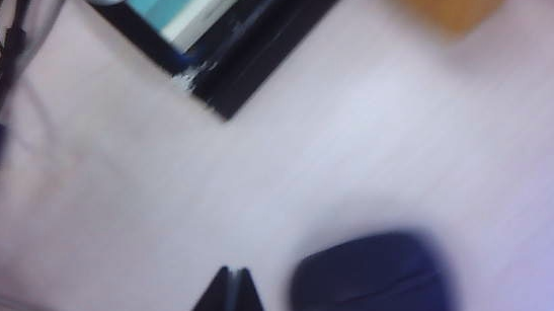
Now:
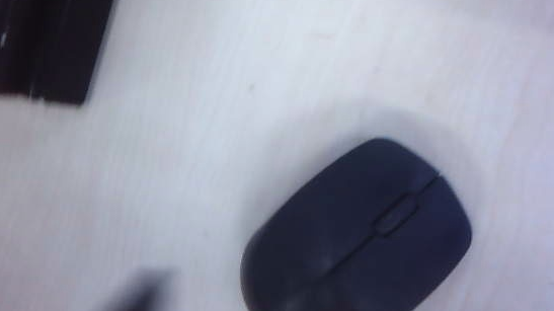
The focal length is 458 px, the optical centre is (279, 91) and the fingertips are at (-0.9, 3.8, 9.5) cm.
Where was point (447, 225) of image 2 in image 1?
[436, 305]
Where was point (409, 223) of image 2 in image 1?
[411, 293]
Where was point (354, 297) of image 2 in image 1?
out of view
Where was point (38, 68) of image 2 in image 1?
[218, 90]
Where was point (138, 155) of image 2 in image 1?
[246, 170]
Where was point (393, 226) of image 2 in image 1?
[399, 291]
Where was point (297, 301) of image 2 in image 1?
out of view
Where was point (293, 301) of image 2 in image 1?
out of view
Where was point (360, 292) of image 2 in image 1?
out of view
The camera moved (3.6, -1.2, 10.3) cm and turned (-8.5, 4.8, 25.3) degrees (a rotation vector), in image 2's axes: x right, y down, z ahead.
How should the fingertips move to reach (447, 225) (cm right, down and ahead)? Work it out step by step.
Match in image 1: (436, 305)
Lens distortion: small
Corrected for the turn = (436, 305) rotated by (8.5, -4.8, -25.3) degrees = (446, 153)
Parallax in y = 153 − 225 = -72 px
Pixels from centre = 153 − 91 = 62 px
Depth = (focal length × move down − pixels from centre × move ahead) ÷ parallax = (458 × (-1.2) − 62 × 10.3) ÷ (-72) = (-549.6 − 638.6) ÷ (-72) = -1188.2 ÷ (-72) = 16.5 cm
Right of the camera = (x − centre x) × depth ÷ focal length = (447 − 279) × 16.5 ÷ 458 = 6.1 cm
Down from the camera = (y − centre y) × depth ÷ focal length = (225 − 91) × 16.5 ÷ 458 = 4.8 cm
From the fingertips = (right, down, depth) − fingertips = (6.1, 4.8, 16.5) − (-0.9, 3.8, 9.5) = (7.0, 1.0, 7.0) cm
Between the fingers? no
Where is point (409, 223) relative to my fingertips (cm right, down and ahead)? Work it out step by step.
Match in image 1: (411, 293)
Lens distortion: small
Corrected for the turn = (411, 293) rotated by (8.5, -4.8, -25.3) degrees = (421, 153)
Parallax in y = 153 − 223 = -70 px
Pixels from centre = 153 − 91 = 62 px
Depth = (focal length × move down − pixels from centre × move ahead) ÷ parallax = (458 × (-1.2) − 62 × 10.3) ÷ (-70) = (-549.6 − 638.6) ÷ (-70) = -1188.2 ÷ (-70) = 17.0 cm
Right of the camera = (x − centre x) × depth ÷ focal length = (409 − 279) × 17.0 ÷ 458 = 4.8 cm
Down from the camera = (y − centre y) × depth ÷ focal length = (223 − 91) × 17.0 ÷ 458 = 4.9 cm
From the fingertips = (right, down, depth) − fingertips = (4.8, 4.9, 17.0) − (-0.9, 3.8, 9.5) = (5.7, 1.1, 7.5) cm
Between the fingers? no
